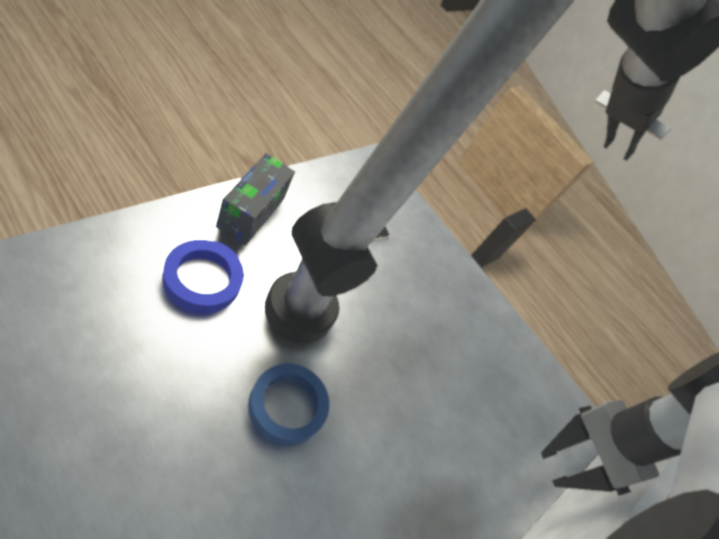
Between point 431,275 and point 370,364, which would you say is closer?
point 370,364

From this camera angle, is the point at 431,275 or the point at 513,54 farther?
the point at 431,275

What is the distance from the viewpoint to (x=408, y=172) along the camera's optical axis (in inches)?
22.63

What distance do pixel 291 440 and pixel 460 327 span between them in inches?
14.83

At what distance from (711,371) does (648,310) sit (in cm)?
231.8

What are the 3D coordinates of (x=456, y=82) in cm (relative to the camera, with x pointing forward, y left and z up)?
(50.3, -9.0, 17.4)

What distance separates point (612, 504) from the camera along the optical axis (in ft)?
2.125

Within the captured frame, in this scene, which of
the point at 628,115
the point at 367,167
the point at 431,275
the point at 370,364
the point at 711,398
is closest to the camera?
the point at 711,398

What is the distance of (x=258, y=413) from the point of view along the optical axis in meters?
0.700

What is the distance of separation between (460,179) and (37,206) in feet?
5.735

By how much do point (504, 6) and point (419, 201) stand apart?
0.637 m

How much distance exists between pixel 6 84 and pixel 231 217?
162.5 cm

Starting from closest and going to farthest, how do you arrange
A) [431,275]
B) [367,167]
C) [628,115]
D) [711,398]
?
[711,398]
[367,167]
[628,115]
[431,275]

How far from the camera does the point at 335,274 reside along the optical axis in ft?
2.189

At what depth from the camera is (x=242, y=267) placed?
2.678 feet

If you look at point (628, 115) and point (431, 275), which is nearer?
point (628, 115)

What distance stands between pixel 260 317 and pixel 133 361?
18.5 centimetres

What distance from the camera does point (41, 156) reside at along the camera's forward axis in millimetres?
1811

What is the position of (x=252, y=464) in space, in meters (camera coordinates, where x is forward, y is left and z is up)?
(0.685, 0.136, -0.247)

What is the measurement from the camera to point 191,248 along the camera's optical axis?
80.3 centimetres

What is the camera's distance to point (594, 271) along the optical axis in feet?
8.415

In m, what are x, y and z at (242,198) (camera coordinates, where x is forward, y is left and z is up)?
(0.829, 0.180, 0.109)

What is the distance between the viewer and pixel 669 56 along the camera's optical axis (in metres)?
0.563
